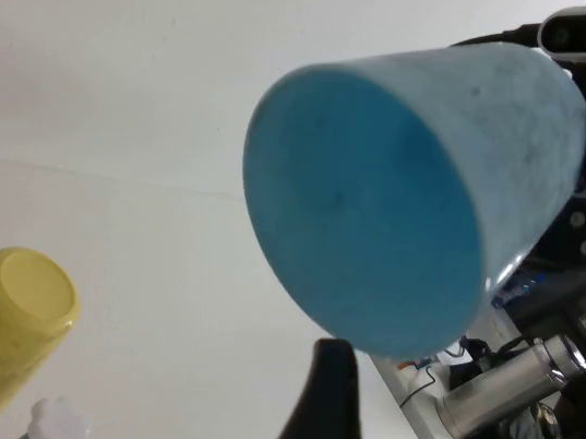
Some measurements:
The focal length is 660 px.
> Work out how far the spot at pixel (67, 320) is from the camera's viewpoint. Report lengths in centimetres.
It's 34.2 cm away.
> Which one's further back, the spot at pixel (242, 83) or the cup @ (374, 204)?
The spot at pixel (242, 83), it's more distant.
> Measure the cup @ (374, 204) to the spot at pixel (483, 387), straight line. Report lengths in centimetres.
About 90.6 cm.
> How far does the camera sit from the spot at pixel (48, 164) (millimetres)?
About 676 mm from the camera.
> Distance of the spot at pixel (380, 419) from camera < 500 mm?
Nope
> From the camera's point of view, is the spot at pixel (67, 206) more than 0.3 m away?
Yep
